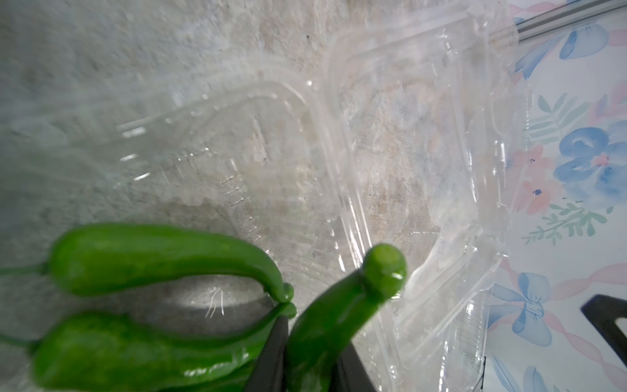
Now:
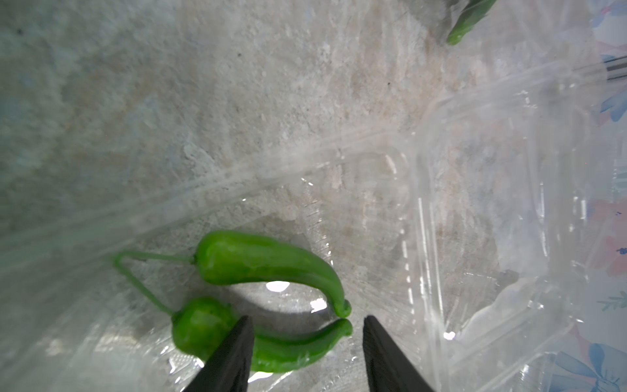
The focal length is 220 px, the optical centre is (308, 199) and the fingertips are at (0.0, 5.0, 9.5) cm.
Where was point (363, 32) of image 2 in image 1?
out of view
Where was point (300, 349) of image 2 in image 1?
[236, 346]
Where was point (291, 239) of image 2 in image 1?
[210, 226]
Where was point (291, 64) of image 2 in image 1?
[170, 7]
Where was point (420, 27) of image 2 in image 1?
out of view
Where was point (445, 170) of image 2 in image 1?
[382, 132]
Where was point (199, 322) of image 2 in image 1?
[71, 343]
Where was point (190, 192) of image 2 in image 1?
[33, 179]
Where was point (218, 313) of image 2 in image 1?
[103, 326]
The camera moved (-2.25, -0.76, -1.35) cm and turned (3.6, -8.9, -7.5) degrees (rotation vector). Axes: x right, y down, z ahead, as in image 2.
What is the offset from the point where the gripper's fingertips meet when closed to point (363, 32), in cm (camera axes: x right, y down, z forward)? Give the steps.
In image 1: out of view, so can't triangulate
Depth by eye ≈ 13.3 cm
Right of the camera ≈ 3.3 cm
Down from the camera ≈ -9.5 cm
From the fingertips = (right, down, depth) − fingertips = (3.3, -9.5, 13.3) − (0.0, 5.0, 9.5) = (3.3, -14.5, 3.8) cm
Would closing now pinch that exact spot? no
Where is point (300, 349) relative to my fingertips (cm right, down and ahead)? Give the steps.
In image 1: (236, 346)
Lens distortion: small
Corrected for the turn = (236, 346) rotated by (-3.6, 8.9, 7.5) degrees = (251, 351)
Parallax in x = 251 − 300 = -49 px
Pixels from centre = 251 − 308 = -57 px
Depth = (focal length × move right − pixels from centre × move ahead) / parallax = (220 × (-2.25) − (-57) × (-1.35)) / (-49) = (-495 − 76.95) / (-49) = -571.95 / (-49) = 11.7 cm
Right of the camera ≈ -0.4 cm
Down from the camera ≈ 7.5 cm
From the fingertips = (right, down, depth) − fingertips = (-0.4, 7.5, 11.7) − (0.0, 5.0, 9.5) = (-0.4, 2.5, 2.2) cm
Would closing now pinch that exact spot? no
